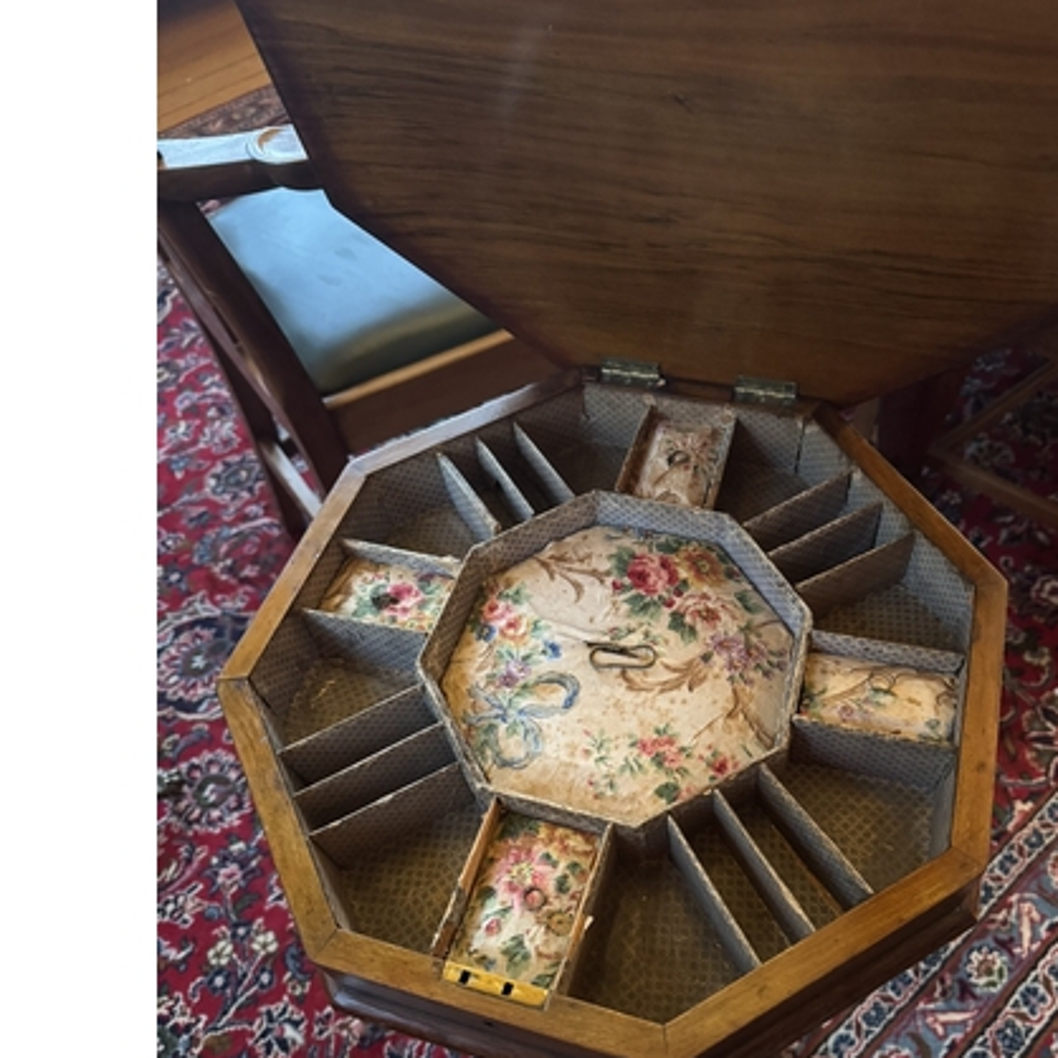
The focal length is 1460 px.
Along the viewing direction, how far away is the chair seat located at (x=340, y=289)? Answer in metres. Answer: around 1.054 metres
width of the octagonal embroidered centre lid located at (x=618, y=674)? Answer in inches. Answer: around 7.9 inches
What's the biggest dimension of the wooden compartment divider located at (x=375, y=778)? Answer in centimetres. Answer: around 8.7 centimetres
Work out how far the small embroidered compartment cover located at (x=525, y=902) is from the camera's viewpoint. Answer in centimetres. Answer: around 74.7 centimetres
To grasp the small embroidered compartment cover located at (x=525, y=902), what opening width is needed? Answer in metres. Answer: around 0.055 metres
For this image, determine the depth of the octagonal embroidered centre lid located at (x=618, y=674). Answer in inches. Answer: around 32.6 inches
